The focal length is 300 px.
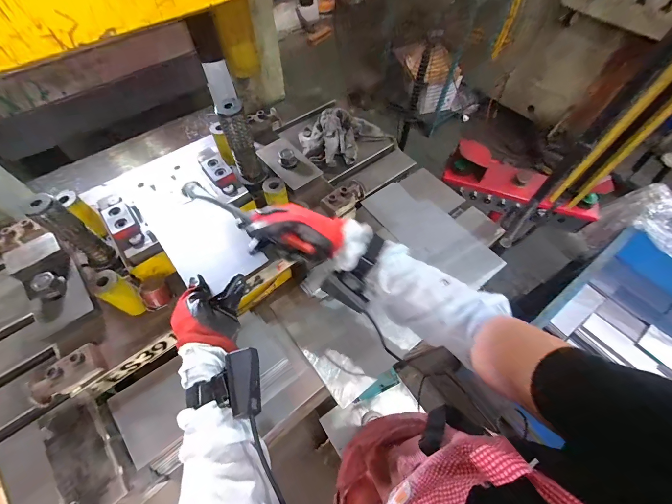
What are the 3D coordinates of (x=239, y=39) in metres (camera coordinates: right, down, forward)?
(-0.103, -0.227, 0.321)

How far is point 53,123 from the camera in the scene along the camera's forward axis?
30.9cm

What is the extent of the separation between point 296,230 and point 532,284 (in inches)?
70.17

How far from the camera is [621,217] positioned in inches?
49.40

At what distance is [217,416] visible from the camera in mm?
323

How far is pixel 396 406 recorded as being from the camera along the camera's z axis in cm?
134.2

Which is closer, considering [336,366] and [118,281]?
[118,281]

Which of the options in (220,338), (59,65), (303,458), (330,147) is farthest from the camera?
(303,458)

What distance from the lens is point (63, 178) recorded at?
114.0cm

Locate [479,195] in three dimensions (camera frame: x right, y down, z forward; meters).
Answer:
(0.597, -0.234, 1.256)

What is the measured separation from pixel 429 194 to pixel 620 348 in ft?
3.726

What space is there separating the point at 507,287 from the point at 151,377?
6.144 ft

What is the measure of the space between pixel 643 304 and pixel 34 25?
203.7 centimetres

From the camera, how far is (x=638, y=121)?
0.522 metres

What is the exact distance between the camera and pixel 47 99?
29.2 cm

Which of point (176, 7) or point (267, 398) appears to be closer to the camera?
point (176, 7)

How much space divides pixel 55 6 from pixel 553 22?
269.4cm

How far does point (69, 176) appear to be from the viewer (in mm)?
1135

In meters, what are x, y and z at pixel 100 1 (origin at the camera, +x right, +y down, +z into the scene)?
(-0.087, -0.092, 0.111)

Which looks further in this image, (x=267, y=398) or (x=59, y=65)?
(x=267, y=398)

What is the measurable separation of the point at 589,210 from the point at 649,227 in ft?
0.955

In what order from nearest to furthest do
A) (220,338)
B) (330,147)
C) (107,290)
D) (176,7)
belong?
(176,7)
(220,338)
(107,290)
(330,147)

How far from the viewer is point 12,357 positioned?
0.610 metres
